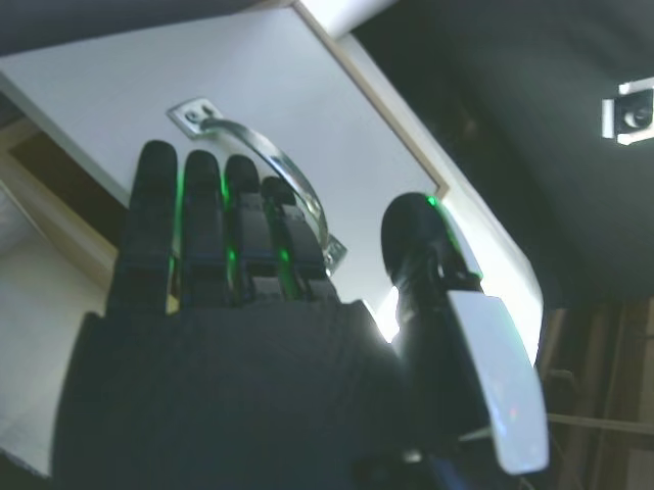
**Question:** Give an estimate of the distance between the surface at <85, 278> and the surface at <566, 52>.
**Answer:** roughly 0.893 metres

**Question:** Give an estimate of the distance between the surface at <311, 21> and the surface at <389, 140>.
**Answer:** roughly 0.137 metres

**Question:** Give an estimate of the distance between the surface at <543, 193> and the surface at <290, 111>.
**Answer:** roughly 0.791 metres

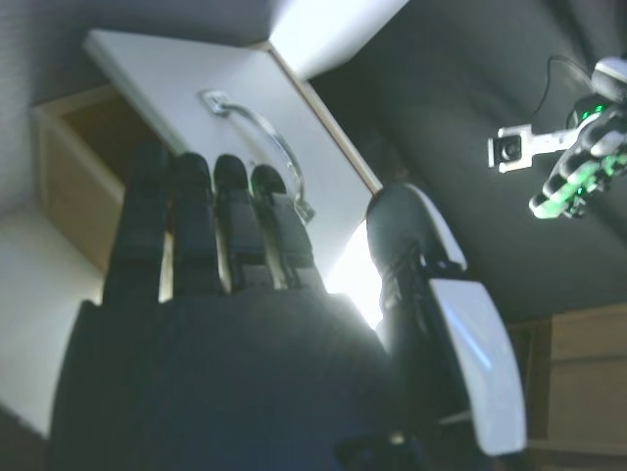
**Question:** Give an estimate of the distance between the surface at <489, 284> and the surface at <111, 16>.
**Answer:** roughly 1.102 metres

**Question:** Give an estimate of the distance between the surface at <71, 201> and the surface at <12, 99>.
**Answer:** roughly 0.112 metres

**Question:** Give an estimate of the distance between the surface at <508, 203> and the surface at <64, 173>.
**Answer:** roughly 0.964 metres

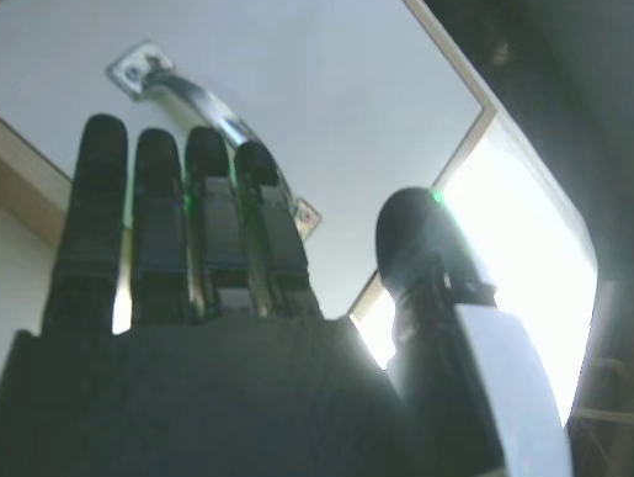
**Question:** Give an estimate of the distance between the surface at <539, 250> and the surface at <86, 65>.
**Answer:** roughly 0.662 metres

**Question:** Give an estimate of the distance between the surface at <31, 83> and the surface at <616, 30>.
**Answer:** roughly 0.846 metres

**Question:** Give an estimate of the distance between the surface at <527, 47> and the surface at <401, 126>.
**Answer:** roughly 0.636 metres

